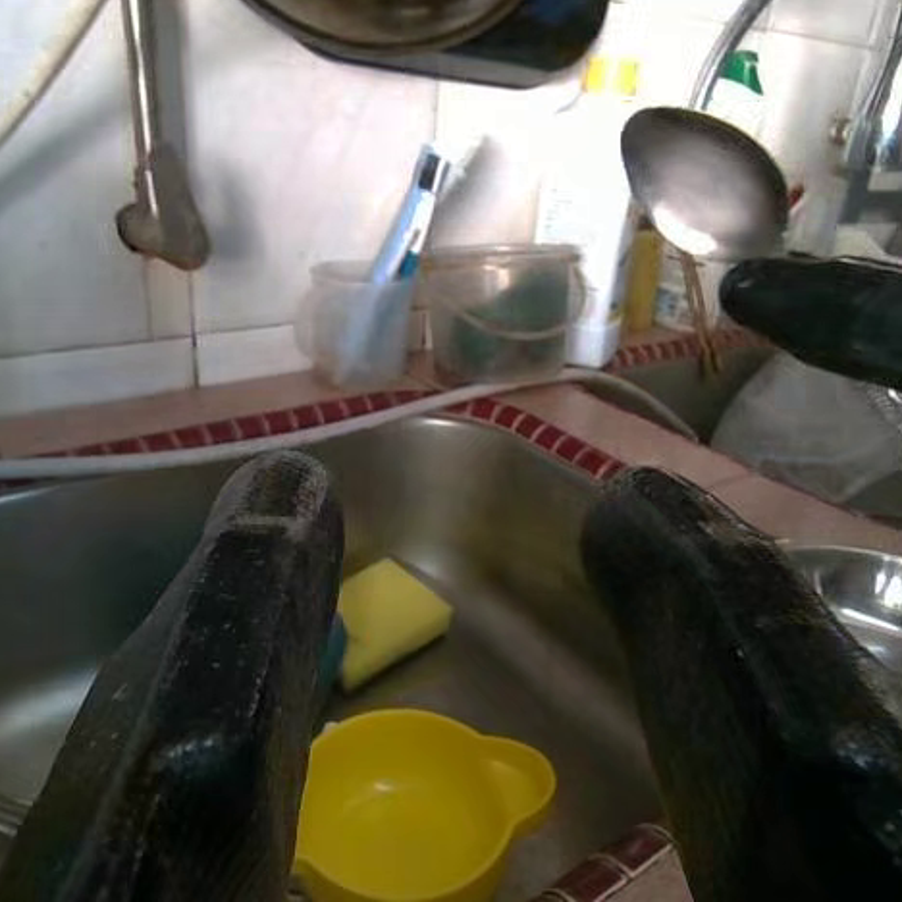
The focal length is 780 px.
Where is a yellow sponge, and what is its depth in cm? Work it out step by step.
Position in the image: (394, 613)
Edges: (353, 576), (402, 657)
Span in the image = sqrt((402 - 353)^2 + (657 - 576)^2) = 95 px
Real span ≈ 6.7 cm
Depth = focal length * real span / span in the image = 780 * 6.7 / 95 = 55.0 cm
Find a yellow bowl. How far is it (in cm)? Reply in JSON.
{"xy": [419, 800], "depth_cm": 37.0}
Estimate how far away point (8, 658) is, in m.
0.415
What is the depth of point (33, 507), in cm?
40.2
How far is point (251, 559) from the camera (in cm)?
7.3
